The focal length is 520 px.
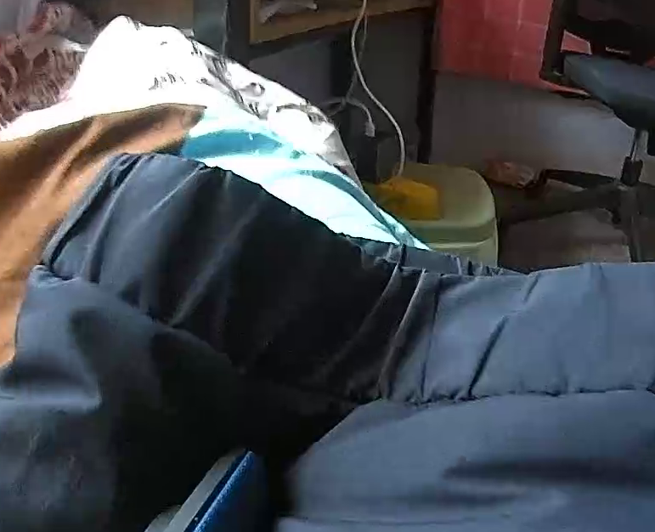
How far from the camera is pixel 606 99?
85.3 cm

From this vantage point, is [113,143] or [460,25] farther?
[460,25]

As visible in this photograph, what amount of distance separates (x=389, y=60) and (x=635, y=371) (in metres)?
1.575

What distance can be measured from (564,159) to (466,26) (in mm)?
520

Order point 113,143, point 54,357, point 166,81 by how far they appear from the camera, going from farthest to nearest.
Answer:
point 166,81 > point 113,143 > point 54,357

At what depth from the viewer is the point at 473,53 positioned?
1369 millimetres

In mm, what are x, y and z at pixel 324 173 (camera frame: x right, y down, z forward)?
(-3, -52, 297)

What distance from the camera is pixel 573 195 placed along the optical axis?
4.001 feet

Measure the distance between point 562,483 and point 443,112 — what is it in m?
1.615

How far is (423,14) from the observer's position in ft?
4.019

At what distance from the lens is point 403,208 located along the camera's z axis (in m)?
0.722

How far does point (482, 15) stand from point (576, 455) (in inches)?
57.43

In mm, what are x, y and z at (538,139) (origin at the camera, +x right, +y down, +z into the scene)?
(636, -405, 1498)

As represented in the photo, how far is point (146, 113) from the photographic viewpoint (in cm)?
28.9

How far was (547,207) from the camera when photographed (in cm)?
124.0

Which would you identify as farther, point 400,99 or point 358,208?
point 400,99

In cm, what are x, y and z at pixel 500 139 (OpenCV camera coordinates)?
(53.1, -40.7, 155.5)

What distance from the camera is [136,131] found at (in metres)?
0.281

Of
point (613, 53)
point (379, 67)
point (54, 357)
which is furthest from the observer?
point (379, 67)

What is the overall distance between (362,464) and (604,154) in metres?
1.590

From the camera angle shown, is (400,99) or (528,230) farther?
(400,99)

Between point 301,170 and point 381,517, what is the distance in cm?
21.1

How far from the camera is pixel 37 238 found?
0.254 m
